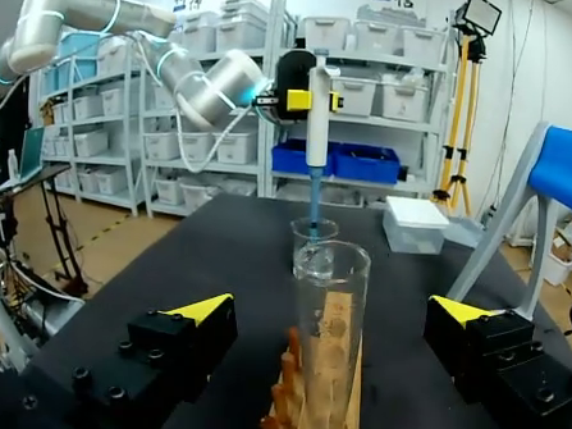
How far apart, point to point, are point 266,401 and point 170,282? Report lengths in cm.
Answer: About 23.4 centimetres apart.
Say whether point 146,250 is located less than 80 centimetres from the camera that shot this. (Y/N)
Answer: Y
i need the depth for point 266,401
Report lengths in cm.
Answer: 21.3 centimetres, roughly.
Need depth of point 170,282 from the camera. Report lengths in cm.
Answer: 37.5 centimetres or so.
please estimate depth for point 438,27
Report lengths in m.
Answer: Somewhere near 1.593 metres.
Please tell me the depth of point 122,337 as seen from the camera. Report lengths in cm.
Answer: It's about 26.4 centimetres away.
